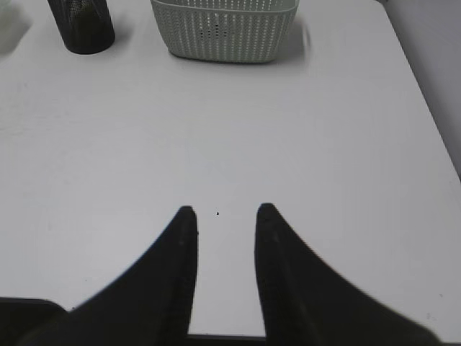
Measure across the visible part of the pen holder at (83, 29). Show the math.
Physical size ≈ 7.0 cm
Edges: (59, 30), (109, 16)
Size in the image = √((109 - 59)² + (30 - 16)²) = 52 px
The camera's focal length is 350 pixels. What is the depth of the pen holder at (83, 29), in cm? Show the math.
Distance from the camera = focal length × physical size / size in the image = 350 × 7.0 / 52 = 47.1 cm
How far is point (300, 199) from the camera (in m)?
0.377
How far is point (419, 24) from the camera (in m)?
0.545
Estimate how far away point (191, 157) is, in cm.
40.6
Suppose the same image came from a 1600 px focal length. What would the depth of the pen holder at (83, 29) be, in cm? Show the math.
Distance from the camera = focal length × physical size / size in the image = 1600 × 7.0 / 52 = 215.4 cm
